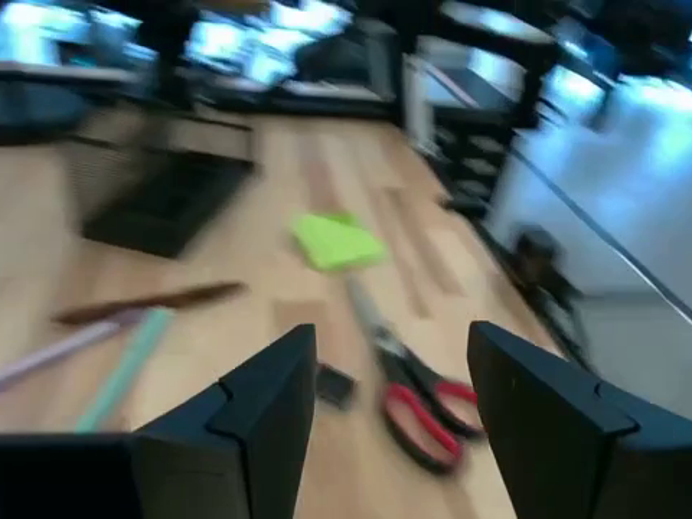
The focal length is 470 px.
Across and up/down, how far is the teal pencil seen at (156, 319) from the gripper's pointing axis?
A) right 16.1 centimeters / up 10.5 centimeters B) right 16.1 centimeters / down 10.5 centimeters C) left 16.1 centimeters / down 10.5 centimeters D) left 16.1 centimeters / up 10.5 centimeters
C
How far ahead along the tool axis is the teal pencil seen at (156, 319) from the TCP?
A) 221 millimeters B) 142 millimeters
A
